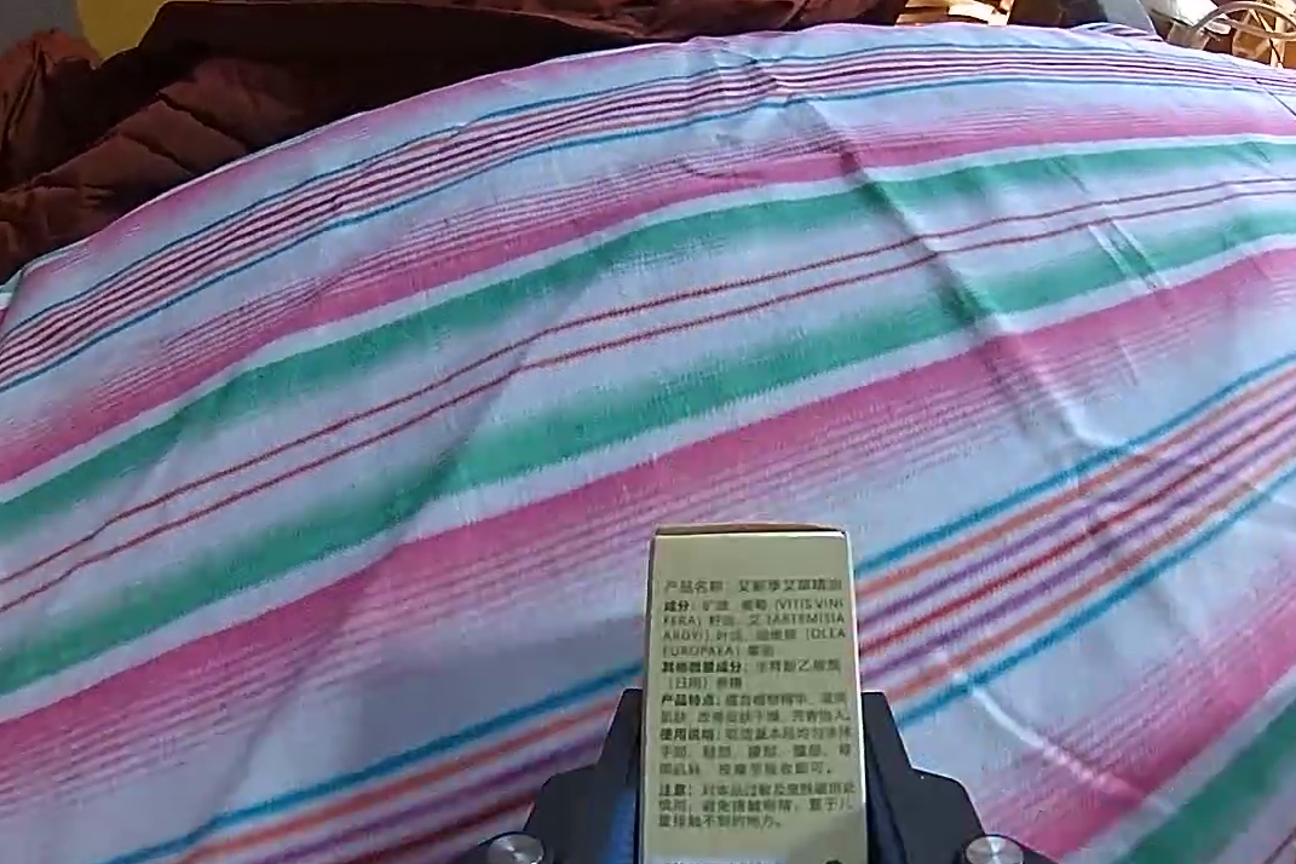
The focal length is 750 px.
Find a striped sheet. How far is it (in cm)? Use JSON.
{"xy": [528, 349], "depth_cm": 16.2}
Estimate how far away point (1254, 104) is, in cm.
29.6
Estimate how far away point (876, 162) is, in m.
0.210
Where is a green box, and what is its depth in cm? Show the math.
Position in the image: (754, 760)
Edges: (640, 773), (864, 773)
Apparent size = 864 - 640 = 224 px
Actual size: about 2.8 cm
Distance = focal length * actual size / apparent size = 750 * 2.8 / 224 = 9.4 cm
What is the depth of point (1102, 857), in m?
0.122
